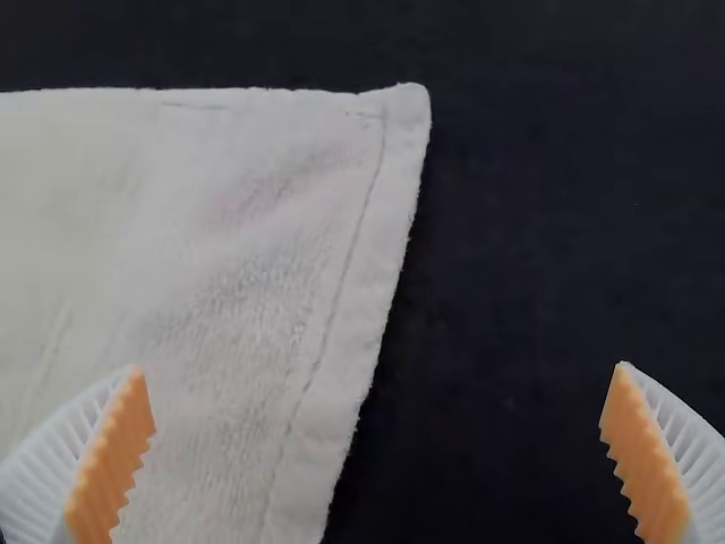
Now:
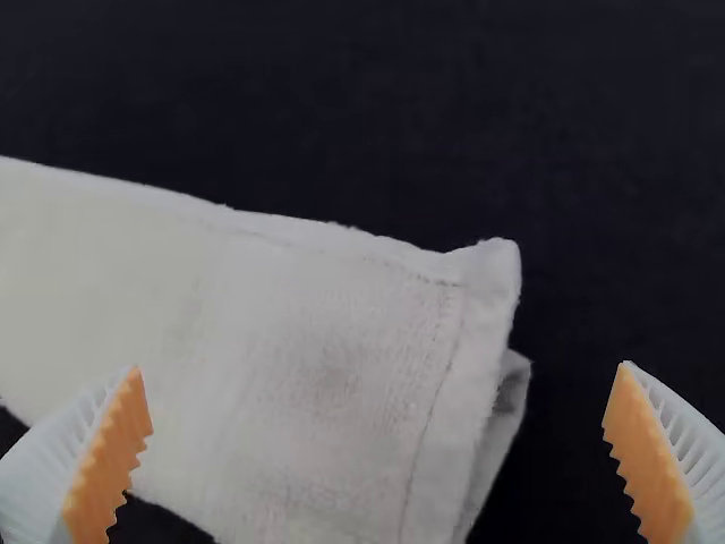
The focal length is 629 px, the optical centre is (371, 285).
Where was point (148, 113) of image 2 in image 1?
out of view
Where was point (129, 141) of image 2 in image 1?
out of view
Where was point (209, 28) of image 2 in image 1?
out of view
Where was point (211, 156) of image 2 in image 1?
out of view
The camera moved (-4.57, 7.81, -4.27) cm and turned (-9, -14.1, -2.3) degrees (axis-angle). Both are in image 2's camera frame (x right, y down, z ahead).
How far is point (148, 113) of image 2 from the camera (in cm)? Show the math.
In image 1: out of view, so can't triangulate
Depth by eye: about 26.4 cm
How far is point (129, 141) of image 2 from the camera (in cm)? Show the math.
In image 1: out of view, so can't triangulate
Depth by eye: about 26.0 cm
